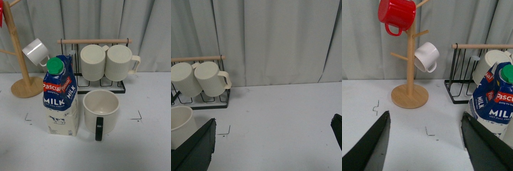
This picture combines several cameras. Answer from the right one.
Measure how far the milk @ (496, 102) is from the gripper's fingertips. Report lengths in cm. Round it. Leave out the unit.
22
